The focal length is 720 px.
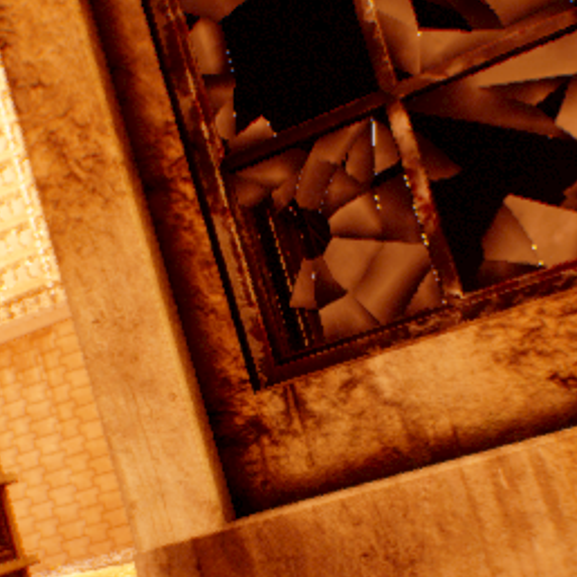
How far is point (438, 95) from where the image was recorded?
6110 mm

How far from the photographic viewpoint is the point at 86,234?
7.99 feet

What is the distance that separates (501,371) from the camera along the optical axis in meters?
2.13

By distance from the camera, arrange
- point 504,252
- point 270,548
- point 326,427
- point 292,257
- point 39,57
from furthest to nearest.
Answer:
point 504,252
point 292,257
point 39,57
point 326,427
point 270,548

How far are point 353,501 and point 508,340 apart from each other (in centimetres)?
66

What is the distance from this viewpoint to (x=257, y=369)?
2390 millimetres

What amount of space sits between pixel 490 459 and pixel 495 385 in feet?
0.80

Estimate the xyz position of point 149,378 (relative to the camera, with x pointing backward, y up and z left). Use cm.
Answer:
(-230, -30, 45)

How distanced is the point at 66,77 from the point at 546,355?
5.85 feet

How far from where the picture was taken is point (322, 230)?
21.0 ft

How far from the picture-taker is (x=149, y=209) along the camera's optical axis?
252 centimetres

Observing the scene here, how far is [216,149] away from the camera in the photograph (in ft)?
8.45

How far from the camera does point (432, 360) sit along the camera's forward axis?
219 cm

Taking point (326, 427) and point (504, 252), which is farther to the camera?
point (504, 252)

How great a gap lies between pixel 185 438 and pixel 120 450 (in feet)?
0.77

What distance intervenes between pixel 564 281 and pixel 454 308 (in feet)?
1.06

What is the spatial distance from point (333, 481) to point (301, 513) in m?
0.17

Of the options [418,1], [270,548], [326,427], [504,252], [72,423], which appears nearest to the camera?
[270,548]

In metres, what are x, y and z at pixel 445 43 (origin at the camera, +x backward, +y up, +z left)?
(-5.36, 1.62, -1.07)

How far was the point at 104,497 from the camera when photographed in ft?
166

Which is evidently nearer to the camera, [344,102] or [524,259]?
[344,102]

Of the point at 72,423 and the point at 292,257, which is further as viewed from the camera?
the point at 72,423

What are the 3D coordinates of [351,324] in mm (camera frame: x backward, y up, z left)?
(-6869, -385, -592)
